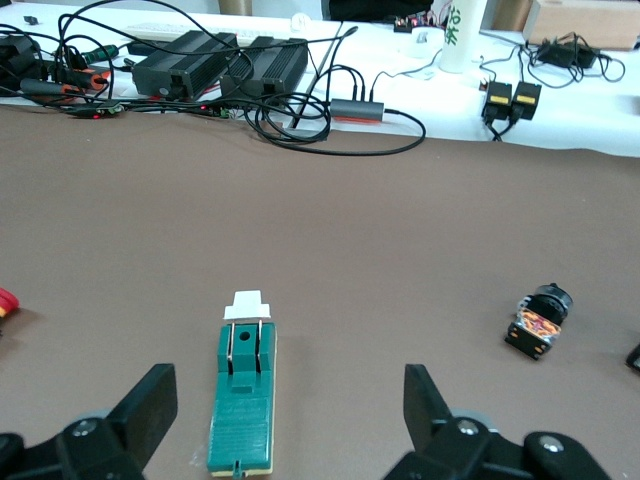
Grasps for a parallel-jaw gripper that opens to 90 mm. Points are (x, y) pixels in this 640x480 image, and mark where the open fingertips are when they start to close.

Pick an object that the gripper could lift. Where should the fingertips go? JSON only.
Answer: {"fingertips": [[504, 304], [567, 339]]}

